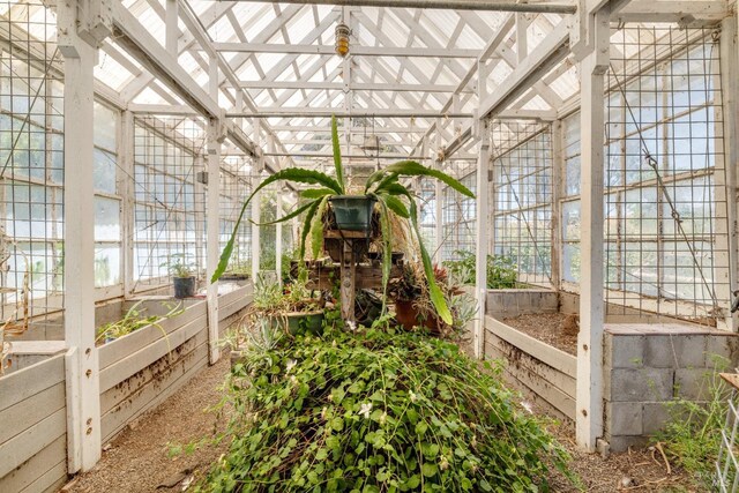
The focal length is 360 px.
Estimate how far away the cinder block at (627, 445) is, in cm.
175.8
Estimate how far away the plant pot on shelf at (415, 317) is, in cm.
164.3
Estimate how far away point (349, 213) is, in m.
1.371
